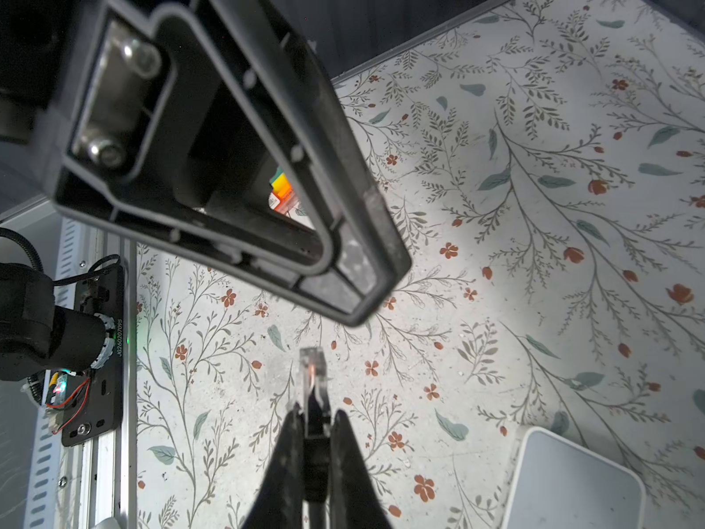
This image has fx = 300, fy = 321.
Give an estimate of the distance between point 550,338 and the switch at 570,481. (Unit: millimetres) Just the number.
97
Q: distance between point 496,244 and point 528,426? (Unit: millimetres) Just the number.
150
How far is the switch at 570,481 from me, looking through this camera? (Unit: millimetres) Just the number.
226
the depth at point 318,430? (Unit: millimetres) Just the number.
83
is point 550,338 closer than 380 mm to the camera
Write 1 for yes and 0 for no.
1
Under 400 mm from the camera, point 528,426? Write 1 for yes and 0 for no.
1
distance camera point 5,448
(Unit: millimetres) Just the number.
312
